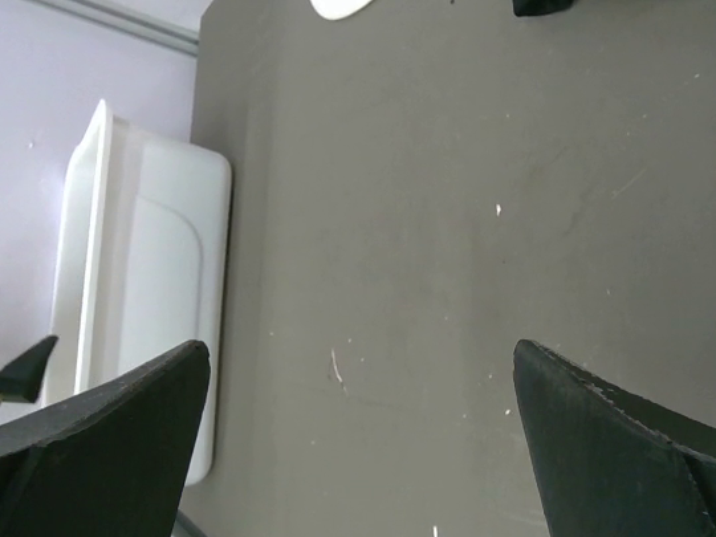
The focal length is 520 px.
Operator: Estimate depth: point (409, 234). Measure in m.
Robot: 0.341 m
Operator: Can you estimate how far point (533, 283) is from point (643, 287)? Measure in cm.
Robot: 5.5 cm
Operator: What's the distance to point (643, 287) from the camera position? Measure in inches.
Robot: 8.3 in
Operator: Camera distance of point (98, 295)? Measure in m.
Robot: 0.490 m
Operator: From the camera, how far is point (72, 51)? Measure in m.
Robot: 0.770 m
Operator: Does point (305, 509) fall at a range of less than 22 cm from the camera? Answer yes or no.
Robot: no
